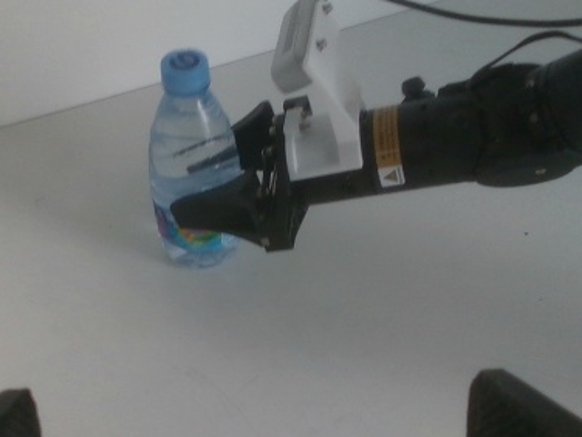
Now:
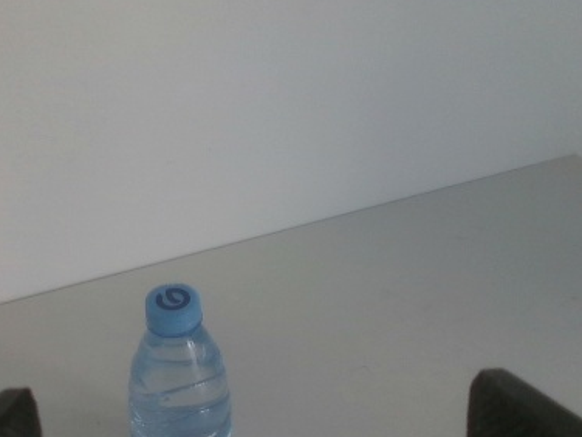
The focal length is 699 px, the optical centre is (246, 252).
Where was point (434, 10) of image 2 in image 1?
out of view
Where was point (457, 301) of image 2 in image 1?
hidden
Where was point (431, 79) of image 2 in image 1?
out of view
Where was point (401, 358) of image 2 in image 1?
hidden
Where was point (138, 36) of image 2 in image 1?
out of view
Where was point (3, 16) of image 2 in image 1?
out of view
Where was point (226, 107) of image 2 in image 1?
out of view
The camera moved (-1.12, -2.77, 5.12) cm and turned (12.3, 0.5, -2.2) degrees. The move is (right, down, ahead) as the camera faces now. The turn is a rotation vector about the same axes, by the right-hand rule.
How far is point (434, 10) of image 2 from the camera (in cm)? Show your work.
In image 1: out of view, so can't triangulate
Depth: about 65.2 cm
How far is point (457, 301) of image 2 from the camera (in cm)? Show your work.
In image 1: hidden, so can't triangulate
Depth: about 62.6 cm
